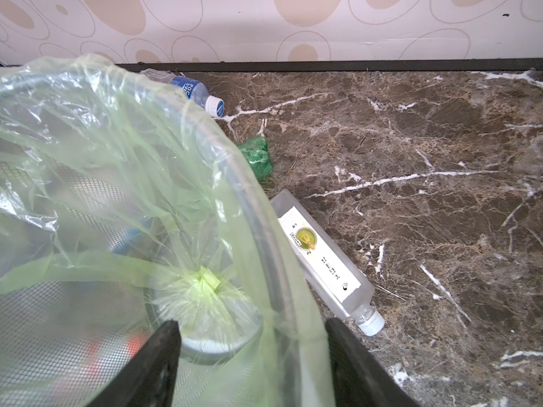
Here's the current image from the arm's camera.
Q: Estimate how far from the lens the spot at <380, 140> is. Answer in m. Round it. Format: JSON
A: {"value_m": 0.39}
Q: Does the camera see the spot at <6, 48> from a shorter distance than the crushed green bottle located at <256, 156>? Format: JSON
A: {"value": false}
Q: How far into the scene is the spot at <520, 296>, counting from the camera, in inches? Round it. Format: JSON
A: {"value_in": 13}
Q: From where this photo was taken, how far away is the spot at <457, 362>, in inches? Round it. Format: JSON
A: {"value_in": 13}
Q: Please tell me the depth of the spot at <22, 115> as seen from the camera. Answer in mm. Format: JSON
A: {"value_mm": 130}
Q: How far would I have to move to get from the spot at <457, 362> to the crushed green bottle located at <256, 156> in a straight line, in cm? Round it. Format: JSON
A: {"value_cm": 37}
